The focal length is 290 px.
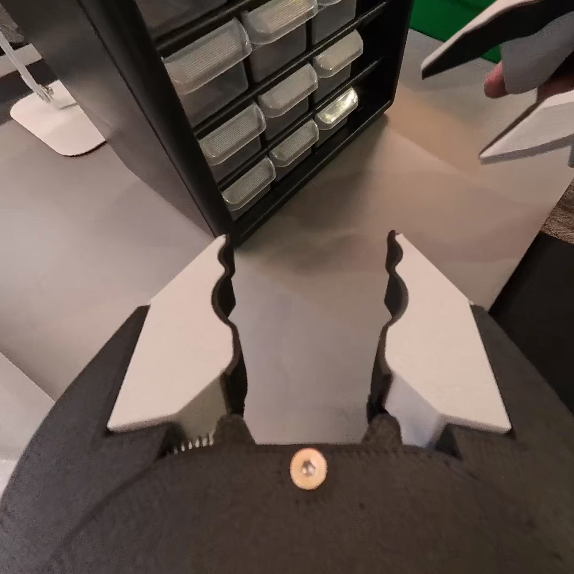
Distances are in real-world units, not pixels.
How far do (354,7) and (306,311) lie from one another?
24.1 cm

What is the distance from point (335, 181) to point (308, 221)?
0.058 metres

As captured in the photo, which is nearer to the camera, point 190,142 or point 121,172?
point 190,142

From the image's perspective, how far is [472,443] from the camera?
5.6 centimetres

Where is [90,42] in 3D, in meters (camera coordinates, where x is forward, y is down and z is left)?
(0.132, -0.112, 0.088)

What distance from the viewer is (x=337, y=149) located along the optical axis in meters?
0.289

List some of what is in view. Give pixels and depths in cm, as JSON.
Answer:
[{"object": "black cabinet", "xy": [85, 39], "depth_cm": 13.3}]

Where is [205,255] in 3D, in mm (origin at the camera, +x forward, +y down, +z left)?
(115, -13, 30)

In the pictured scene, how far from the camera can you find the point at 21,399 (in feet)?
0.782

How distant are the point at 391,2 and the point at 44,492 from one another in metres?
0.360

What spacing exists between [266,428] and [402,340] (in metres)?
0.163

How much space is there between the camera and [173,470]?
0.175ft

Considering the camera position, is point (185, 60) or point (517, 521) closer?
point (517, 521)

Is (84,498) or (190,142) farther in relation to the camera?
(190,142)

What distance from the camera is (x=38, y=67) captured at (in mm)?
449

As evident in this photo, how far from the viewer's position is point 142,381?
72 millimetres

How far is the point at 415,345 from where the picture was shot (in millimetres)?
75

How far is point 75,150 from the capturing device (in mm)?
353
